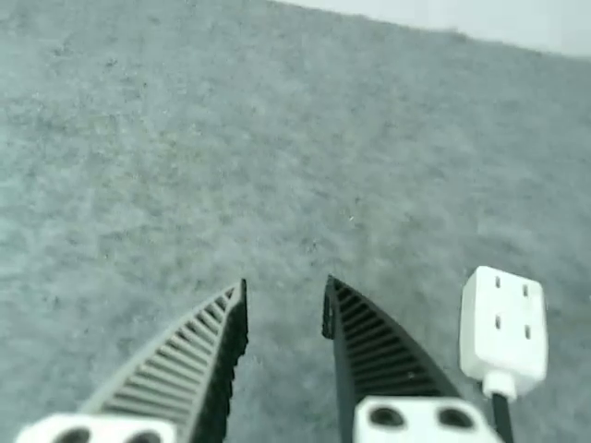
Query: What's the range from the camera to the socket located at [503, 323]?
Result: around 15.1 cm
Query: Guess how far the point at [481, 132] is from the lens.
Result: around 20.6 cm
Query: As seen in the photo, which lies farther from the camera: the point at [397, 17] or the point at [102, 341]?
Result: the point at [397, 17]
